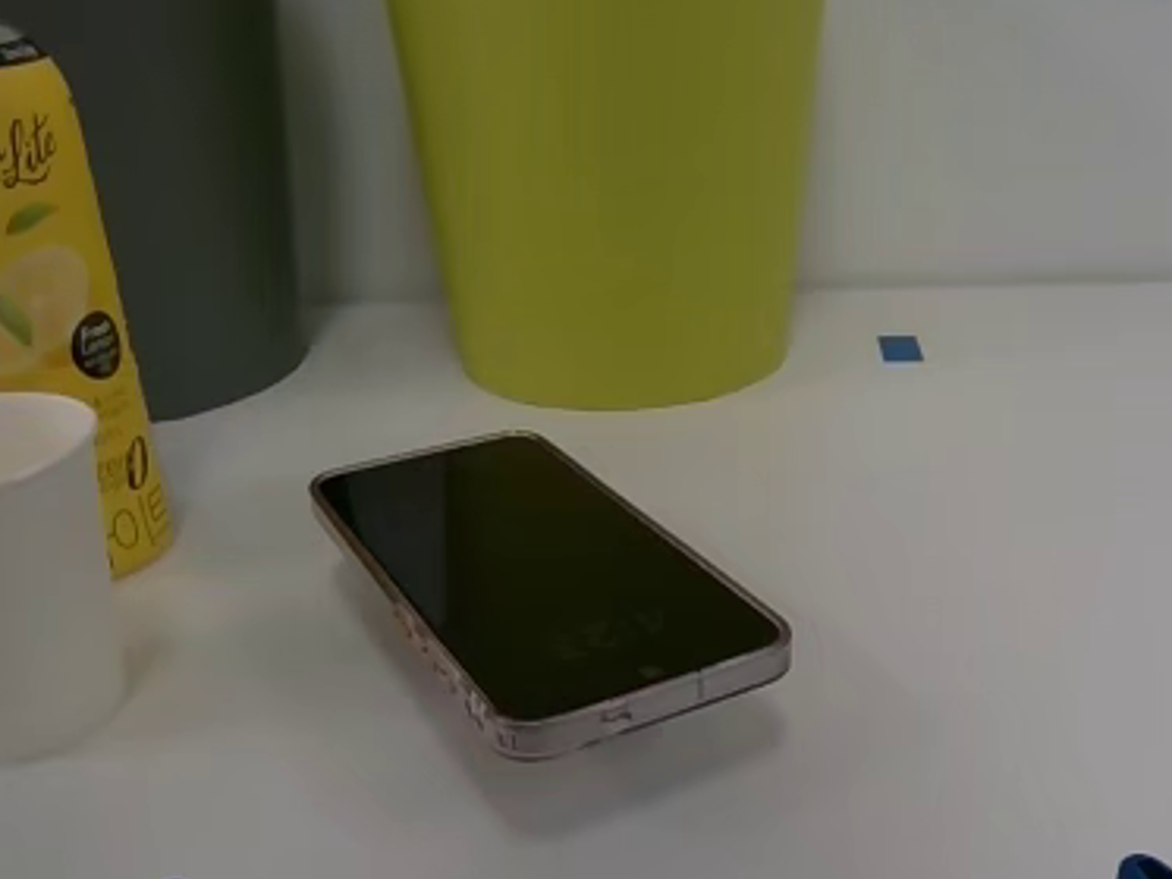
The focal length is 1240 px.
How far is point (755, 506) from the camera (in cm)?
45.1
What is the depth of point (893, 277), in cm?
69.3
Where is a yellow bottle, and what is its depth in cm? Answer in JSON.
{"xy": [10, 255], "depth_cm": 35.7}
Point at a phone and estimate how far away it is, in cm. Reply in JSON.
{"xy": [545, 604], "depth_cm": 31.7}
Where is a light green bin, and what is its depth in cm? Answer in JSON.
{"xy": [607, 76], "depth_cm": 46.7}
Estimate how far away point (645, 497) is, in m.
0.462
